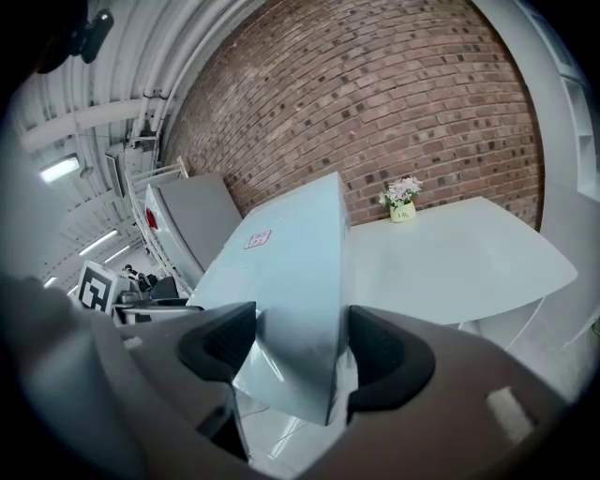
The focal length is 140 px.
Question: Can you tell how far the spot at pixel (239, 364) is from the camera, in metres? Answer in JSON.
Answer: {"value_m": 0.065}

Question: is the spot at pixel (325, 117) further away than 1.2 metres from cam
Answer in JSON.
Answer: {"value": false}

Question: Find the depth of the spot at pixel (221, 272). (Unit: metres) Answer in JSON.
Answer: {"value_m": 0.154}

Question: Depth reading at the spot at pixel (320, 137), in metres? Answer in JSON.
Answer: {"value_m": 0.657}

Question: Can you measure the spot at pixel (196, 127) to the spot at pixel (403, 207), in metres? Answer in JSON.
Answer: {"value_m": 1.758}

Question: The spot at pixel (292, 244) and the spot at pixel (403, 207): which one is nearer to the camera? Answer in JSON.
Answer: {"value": "spot at pixel (292, 244)"}

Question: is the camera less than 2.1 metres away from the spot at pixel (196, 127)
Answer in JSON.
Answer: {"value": true}

